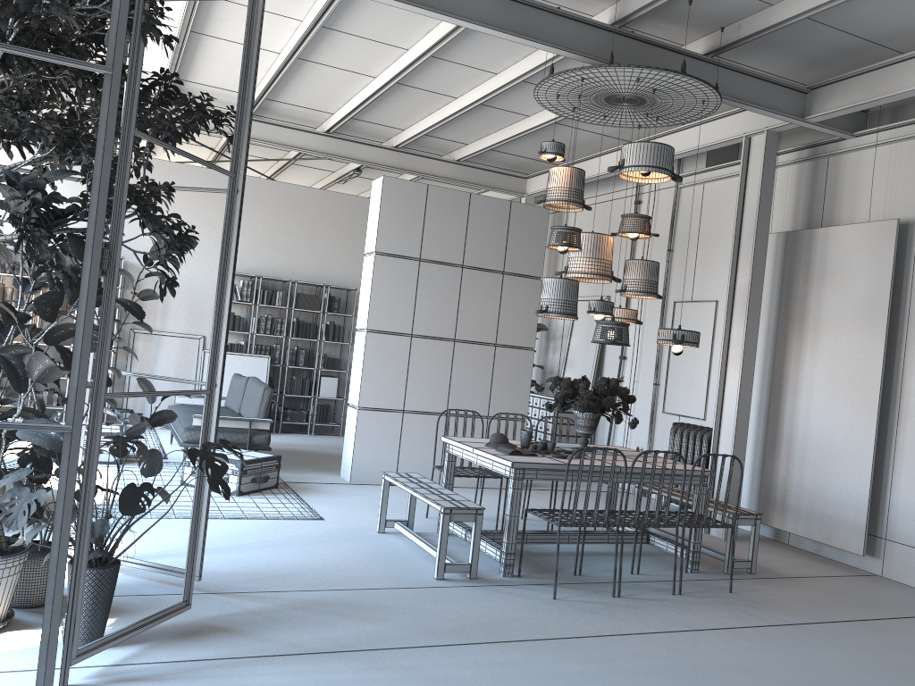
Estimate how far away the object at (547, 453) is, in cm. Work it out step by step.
Opposite edges: (522, 451), (567, 454)
Real span ≈ 34.3 cm
Span in pixels = √((567 − 522)² + (454 − 451)²) = 45 px
Focal length ≈ 790 px
Depth = focal length × real span ÷ span in pixels = 790 × 34.3 ÷ 45 = 602.2 cm
